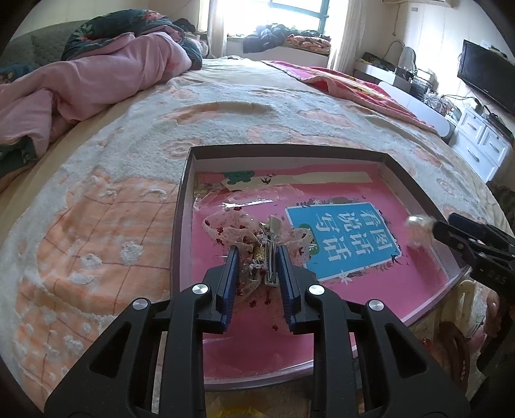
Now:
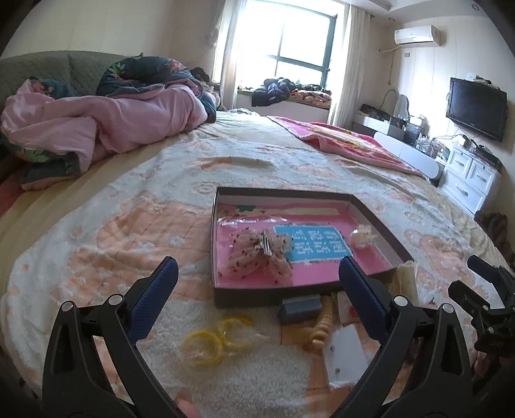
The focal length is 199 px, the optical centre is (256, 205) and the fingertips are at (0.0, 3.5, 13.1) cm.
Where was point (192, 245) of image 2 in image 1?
[153, 259]
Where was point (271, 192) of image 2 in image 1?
[276, 150]
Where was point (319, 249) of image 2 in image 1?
[359, 248]
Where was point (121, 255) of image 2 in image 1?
[59, 288]
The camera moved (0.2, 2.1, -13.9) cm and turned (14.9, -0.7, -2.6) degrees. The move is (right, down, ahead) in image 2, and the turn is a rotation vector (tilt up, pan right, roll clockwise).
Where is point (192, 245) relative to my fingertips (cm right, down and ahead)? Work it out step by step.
Match in image 1: (153, 259)
Lens distortion: noticeable, but triangulation still works here
Corrected for the turn = (153, 259) rotated by (-14.9, 0.7, 2.6) degrees = (141, 314)
Parallax in y = 314 - 245 = 69 px
Pixels from centre = 314 - 205 = 109 px
Depth = (focal length × move down - pixels from centre × move ahead) / parallax = (199 × 2.1 - 109 × (-13.9)) / 69 = (417.9 - (-1515.1)) / 69 = 1933 / 69 = 28.0 cm
Right of the camera ≈ -9.6 cm
Down from the camera ≈ 6.0 cm
Offset = (right, down, depth) - fingertips = (-9.6, 6.0, 28.0) - (0.0, 3.5, 13.1) = (-9.6, 2.5, 14.9) cm
If I closed now, would that point be between the fingertips? no
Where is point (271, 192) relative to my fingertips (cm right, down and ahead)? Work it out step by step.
Match in image 1: (276, 150)
Lens distortion: too large to triangulate
Estimated depth ≈ 38.8 cm
Right of the camera = (x - centre x) × depth / focal length = (271 - 256) × 38.8 / 199 = 2.9 cm
Down from the camera = (y - centre y) × depth / focal length = (192 - 205) × 38.8 / 199 = -2.5 cm
Offset = (right, down, depth) - fingertips = (2.9, -2.5, 38.8) - (0.0, 3.5, 13.1) = (2.9, -6.0, 25.7) cm
If I closed now, would that point be between the fingertips? no
